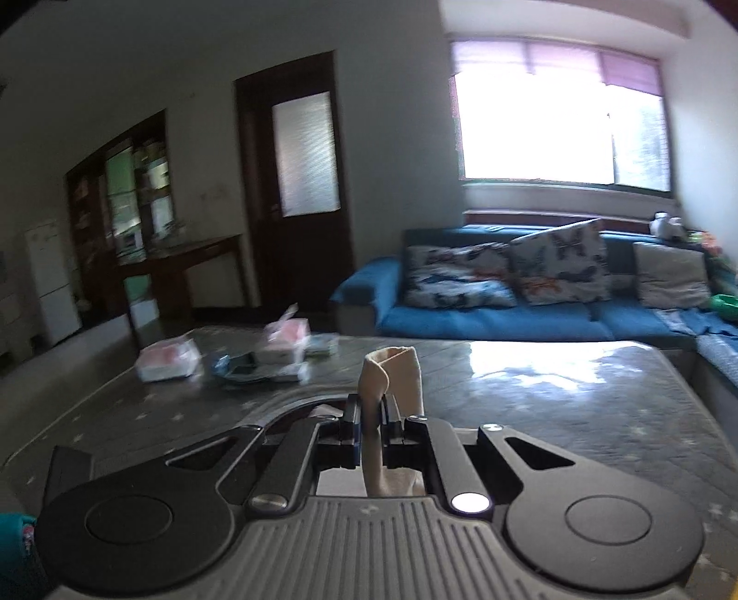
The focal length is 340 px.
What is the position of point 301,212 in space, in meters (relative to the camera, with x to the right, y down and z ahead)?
(-0.550, -0.898, 2.739)

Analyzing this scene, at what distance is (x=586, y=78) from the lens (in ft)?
6.456

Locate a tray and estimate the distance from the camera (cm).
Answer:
(252, 361), 65.8 cm

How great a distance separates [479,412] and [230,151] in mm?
2698

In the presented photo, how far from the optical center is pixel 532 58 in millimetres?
2046

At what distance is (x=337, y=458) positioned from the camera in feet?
0.297

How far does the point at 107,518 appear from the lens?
0.041 m

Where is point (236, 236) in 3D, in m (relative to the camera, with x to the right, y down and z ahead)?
(-1.053, -0.671, 2.563)

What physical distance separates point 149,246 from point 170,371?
8.183 feet

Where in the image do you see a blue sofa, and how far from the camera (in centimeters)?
[484, 319], 160.4 centimeters

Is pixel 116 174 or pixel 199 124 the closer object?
pixel 199 124

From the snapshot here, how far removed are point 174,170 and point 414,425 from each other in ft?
10.849

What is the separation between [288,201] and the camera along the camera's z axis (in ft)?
8.933

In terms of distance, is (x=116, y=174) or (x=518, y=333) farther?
(x=116, y=174)

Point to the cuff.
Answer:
(391, 369)

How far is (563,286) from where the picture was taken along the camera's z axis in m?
1.751

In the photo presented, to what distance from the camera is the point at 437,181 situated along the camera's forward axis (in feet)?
6.849

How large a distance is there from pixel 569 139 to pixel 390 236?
6.064ft

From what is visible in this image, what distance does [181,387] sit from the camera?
60.9cm
